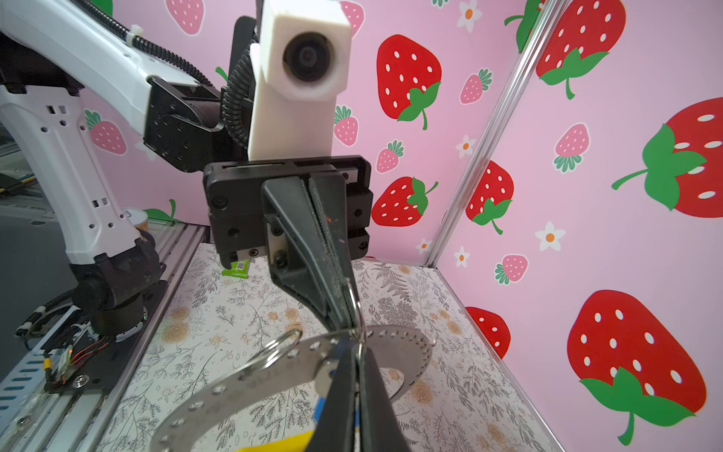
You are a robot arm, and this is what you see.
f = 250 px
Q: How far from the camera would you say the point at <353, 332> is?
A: ~9.9 centimeters.
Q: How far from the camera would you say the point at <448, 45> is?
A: ~62.7 centimeters.
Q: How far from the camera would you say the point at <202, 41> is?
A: ~52.6 centimeters.
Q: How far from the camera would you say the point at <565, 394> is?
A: ~50.0 centimeters.
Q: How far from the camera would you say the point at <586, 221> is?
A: ~51.3 centimeters.
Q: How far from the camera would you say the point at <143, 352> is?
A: ~40.1 centimeters.
